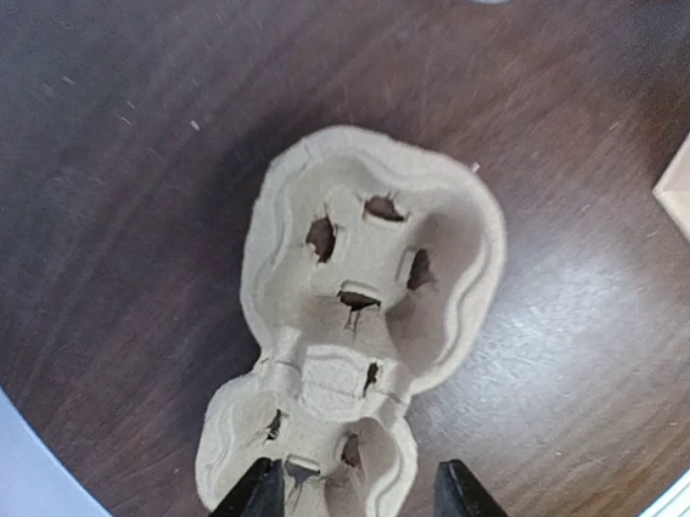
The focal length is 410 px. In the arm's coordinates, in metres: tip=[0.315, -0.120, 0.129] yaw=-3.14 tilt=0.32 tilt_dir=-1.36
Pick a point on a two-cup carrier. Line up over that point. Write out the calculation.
Two-cup carrier: pixel (368, 291)
Where the gripper would land: (373, 364)
Offset right in the picture ≈ -0.004 m
Offset up in the picture ≈ 0.028 m
Picture right, in the arm's axes = (cos(yaw), sin(yaw)) = (cos(-3.14), sin(-3.14)) = (-1.000, -0.002)
Picture up, in the arm's axes = (-sin(yaw), cos(yaw)) = (0.002, -1.000)
Move = offset right × picture right + offset up × picture up = -0.004 × (-1.000, -0.002) + 0.028 × (0.002, -1.000) = (0.004, -0.028) m
Goal = tip + move = (0.315, -0.120) + (0.004, -0.028) = (0.319, -0.148) m
Distance to move = √(0.004² + (-0.028)²) = 0.028 m
Lined up to begin with (within 0.02 m)? 0.028 ≥ 0.02, so no
